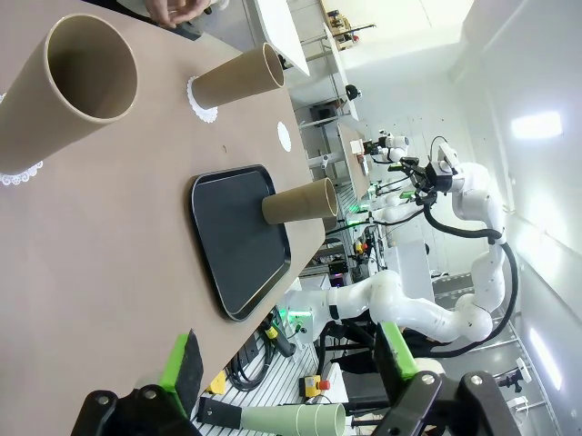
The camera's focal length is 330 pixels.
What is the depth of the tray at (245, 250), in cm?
64.0
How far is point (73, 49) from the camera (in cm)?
19.3
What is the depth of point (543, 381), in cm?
276.6
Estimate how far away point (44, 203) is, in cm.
26.9
